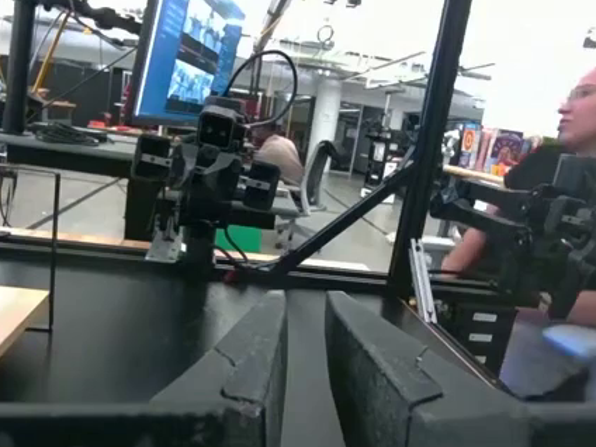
Depth check: is pixel x=376, y=138 in front of pixel x=439, y=87 from the camera's point of view? Answer yes or no. -> No
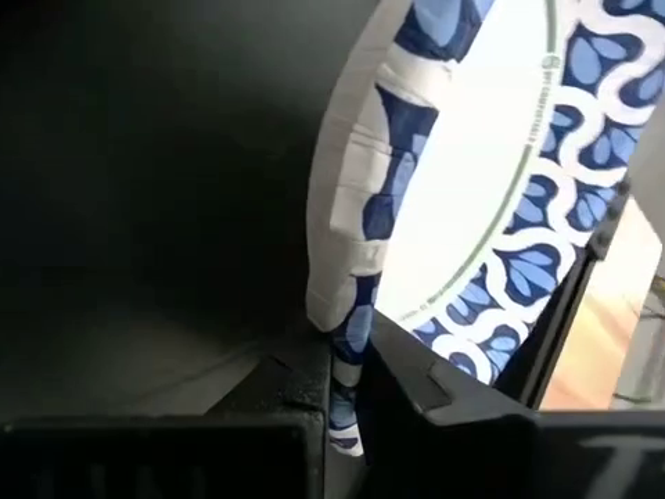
Depth check: is pixel x=46, y=257 in front of pixel x=543, y=201 from the camera's point of view? Answer yes or no. -> Yes
